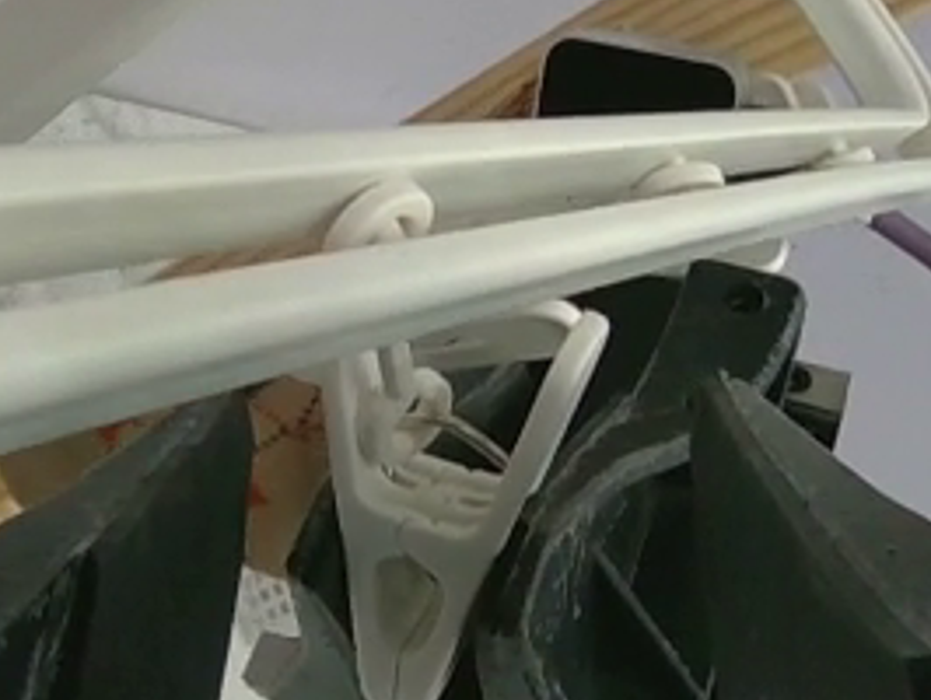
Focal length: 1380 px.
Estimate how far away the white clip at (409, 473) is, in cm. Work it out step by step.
True span ≈ 2.2 cm
Endpoints: (328, 434), (511, 522)
Apparent span = sqrt((511 - 328)^2 + (522 - 434)^2) = 203 px
Distance = focal length * true span / apparent span = 1380 * 2.2 / 203 = 15.0 cm
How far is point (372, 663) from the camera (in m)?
0.16
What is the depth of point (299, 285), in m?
0.11
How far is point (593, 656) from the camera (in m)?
0.19
